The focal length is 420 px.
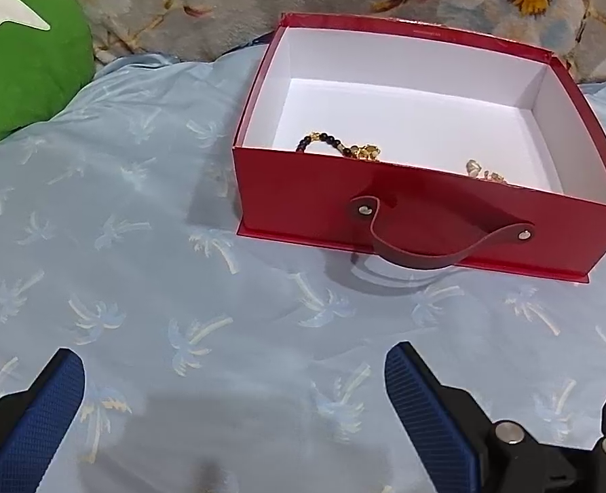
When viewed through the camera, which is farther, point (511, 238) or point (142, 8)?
point (142, 8)

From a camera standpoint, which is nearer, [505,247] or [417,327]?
[417,327]

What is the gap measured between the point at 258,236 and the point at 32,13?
1.566 feet

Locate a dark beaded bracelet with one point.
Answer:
(333, 142)

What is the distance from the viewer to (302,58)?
463 millimetres

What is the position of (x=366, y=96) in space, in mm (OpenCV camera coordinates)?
(79, -173, 464)

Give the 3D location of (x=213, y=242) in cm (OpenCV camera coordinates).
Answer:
(-7.3, -0.3, 33.7)

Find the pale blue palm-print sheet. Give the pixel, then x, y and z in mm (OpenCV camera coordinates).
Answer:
(109, 279), at (-152, 27, 305)

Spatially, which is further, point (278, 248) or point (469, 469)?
point (278, 248)

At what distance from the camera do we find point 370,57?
44.9 cm

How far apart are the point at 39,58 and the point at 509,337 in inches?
25.33

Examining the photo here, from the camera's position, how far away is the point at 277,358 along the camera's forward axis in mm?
270

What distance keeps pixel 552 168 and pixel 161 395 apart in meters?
0.443

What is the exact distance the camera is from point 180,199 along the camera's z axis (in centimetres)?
37.1

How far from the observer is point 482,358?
0.274m

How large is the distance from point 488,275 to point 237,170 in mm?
222

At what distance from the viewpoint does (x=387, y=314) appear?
298 millimetres

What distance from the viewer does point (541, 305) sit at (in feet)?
1.008

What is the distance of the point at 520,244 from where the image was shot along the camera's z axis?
0.307m
